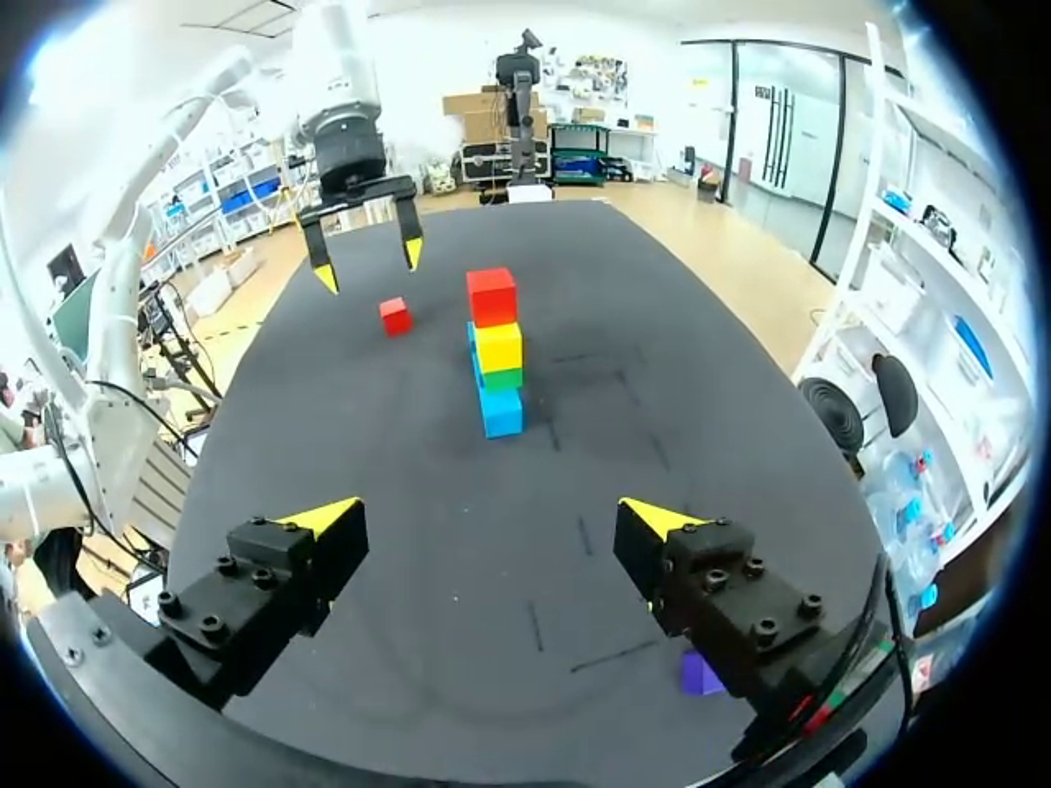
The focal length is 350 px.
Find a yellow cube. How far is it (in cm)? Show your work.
Position in the image: (498, 343)
Edges: (496, 327), (504, 370)
Span in pixels = √((504 - 496)² + (370 - 327)²) = 44 px
Real span ≈ 3.2 cm
Distance = focal length · real span / span in pixels = 350 · 3.2 / 44 = 25.5 cm
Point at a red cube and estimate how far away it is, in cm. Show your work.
Position in the image: (490, 288)
Edges: (470, 300), (516, 294)
Span in pixels = √((516 - 470)² + (300 - 294)²) = 46 px
Real span ≈ 3.0 cm
Distance = focal length · real span / span in pixels = 350 · 3.0 / 46 = 22.8 cm
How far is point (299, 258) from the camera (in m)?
2.509
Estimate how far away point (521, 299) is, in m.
0.425
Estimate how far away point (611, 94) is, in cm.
312.6
